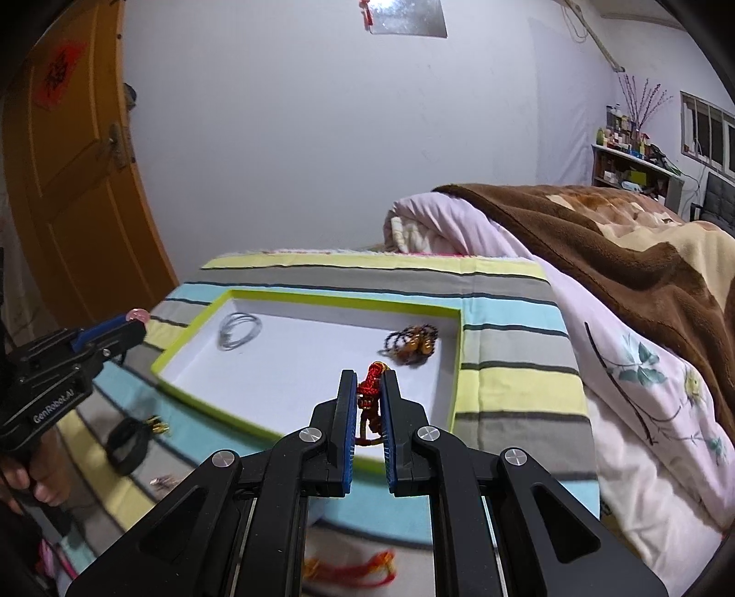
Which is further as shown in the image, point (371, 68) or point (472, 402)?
point (371, 68)

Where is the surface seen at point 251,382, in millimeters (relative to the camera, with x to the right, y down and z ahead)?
(-107, 69, 245)

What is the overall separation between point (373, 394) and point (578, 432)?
0.177 metres

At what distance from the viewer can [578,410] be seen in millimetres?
171

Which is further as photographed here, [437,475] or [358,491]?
[358,491]

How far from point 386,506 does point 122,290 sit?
1.314m

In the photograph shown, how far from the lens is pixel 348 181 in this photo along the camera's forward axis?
1.230 m

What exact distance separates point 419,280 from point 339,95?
1.112 meters

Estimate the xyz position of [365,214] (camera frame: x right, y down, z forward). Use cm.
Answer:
(0.1, -46.5, 134.3)

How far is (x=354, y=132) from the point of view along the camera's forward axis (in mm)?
1098

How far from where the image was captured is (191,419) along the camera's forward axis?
21.4 centimetres

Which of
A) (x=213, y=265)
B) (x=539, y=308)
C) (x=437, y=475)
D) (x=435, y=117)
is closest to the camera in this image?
(x=437, y=475)

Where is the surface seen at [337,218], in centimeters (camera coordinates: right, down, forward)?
(-13.8, -44.0, 132.1)

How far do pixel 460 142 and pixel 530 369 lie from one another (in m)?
1.390

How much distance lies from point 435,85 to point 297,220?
0.966 metres

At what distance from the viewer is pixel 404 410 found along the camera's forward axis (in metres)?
0.088

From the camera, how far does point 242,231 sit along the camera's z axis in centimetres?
124.6

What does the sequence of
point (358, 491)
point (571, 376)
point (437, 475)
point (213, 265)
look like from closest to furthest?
point (437, 475) → point (358, 491) → point (571, 376) → point (213, 265)

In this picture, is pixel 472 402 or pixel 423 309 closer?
pixel 472 402

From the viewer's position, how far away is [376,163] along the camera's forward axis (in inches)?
47.37

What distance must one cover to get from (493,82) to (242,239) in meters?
1.558

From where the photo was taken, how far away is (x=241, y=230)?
4.062ft

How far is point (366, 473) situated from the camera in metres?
0.170
